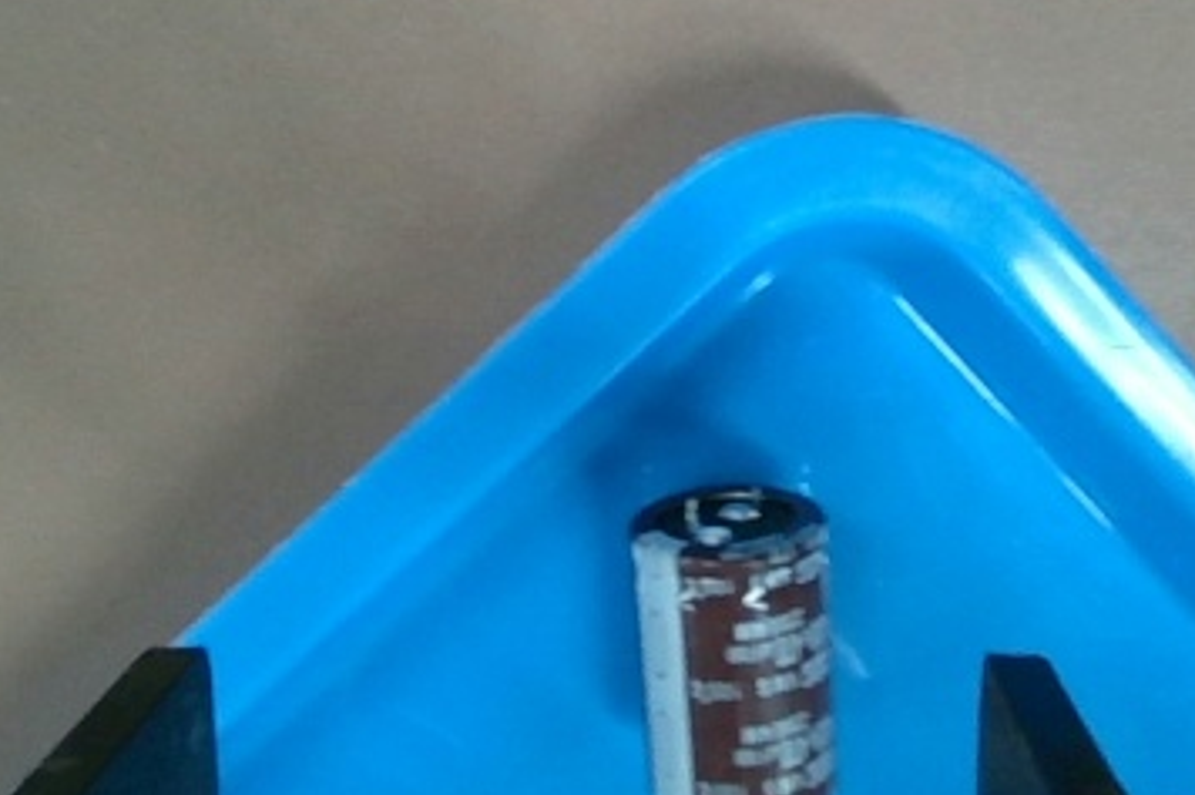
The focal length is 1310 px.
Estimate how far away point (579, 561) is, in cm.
21.6
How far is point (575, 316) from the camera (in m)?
0.178
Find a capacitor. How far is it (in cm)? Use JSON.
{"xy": [746, 662], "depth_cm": 18.7}
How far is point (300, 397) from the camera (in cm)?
21.4
